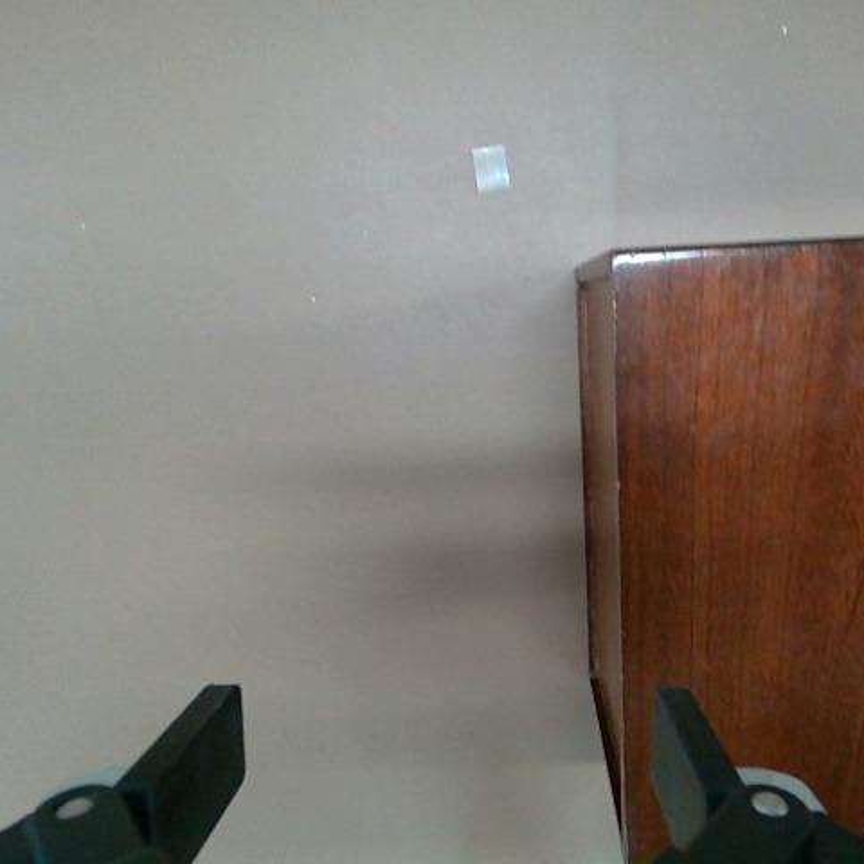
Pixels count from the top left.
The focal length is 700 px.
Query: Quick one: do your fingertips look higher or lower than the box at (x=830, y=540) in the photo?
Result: The fingertips are lower in the photo.
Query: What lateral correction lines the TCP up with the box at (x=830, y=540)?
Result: About 17.8 centimeters right.
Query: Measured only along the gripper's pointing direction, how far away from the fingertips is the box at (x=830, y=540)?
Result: 18.2 centimeters more.
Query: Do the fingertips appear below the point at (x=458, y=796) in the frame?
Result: No.
